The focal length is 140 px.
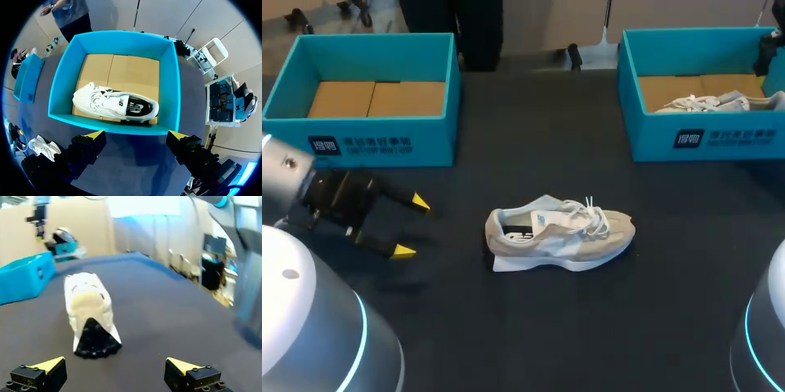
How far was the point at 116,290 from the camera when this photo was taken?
487 mm

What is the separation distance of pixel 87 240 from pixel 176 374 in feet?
8.30

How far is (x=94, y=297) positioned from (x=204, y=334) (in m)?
0.26

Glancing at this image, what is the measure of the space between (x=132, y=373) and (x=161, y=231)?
2408 mm

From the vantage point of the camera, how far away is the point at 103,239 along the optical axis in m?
2.29

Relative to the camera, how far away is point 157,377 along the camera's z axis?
194 mm

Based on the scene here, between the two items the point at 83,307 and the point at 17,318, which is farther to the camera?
the point at 17,318

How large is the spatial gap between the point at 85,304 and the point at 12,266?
843 mm

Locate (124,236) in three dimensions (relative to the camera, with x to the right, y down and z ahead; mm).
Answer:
(-90, -987, 2272)

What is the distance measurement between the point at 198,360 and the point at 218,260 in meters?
2.52

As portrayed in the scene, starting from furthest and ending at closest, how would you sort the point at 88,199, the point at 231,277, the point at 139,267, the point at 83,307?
the point at 88,199, the point at 231,277, the point at 139,267, the point at 83,307

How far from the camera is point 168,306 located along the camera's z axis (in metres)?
0.39

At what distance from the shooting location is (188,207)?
2.01m

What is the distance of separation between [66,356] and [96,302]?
130mm

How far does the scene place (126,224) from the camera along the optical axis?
7.080 ft

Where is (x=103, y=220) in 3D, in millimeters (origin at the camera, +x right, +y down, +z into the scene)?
(-447, -1281, 2142)

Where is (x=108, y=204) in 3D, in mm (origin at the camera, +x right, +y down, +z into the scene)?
(-331, -1561, 2024)

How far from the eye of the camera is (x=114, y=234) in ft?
7.42

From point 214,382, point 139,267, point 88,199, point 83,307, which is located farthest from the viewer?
point 88,199

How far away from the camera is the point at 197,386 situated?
0.198 ft

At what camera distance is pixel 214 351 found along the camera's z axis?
233 mm

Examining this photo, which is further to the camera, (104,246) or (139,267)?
(104,246)

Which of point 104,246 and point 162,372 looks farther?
point 104,246
